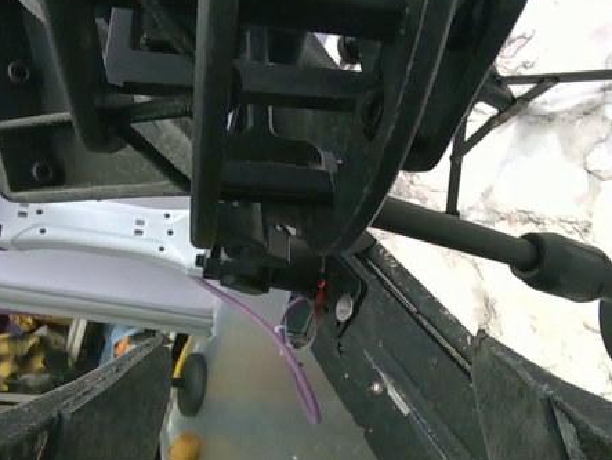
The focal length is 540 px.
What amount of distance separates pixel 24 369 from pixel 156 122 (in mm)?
2679

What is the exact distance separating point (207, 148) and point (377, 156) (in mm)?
32

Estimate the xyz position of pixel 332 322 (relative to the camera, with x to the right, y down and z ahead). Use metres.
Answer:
(0.030, 0.104, 0.601)

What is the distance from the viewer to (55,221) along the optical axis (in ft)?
1.73

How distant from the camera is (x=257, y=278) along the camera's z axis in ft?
1.88

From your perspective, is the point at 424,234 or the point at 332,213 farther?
the point at 424,234

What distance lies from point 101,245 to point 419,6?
0.50 m

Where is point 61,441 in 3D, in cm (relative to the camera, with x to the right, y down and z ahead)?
(-3.8, 3.3, 8.5)

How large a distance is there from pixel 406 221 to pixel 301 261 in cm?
44.6

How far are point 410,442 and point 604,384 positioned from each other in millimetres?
186

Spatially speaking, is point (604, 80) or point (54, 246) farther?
point (54, 246)

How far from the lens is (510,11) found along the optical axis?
9.7cm

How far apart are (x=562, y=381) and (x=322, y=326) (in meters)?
0.53

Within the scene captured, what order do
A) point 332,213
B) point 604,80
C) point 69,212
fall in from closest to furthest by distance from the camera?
point 332,213 → point 604,80 → point 69,212

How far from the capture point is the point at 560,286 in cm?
20.6

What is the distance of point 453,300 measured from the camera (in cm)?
44.5

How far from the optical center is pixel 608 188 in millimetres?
343

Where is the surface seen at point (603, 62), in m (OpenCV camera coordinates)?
(0.206, -0.116, 0.370)

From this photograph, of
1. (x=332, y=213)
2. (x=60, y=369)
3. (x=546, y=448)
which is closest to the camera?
(x=546, y=448)

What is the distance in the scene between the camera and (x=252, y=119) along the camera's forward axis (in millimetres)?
142

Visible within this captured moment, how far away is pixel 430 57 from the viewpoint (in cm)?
9.1

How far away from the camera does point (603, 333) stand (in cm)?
31.0

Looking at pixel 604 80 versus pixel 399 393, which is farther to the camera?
pixel 399 393
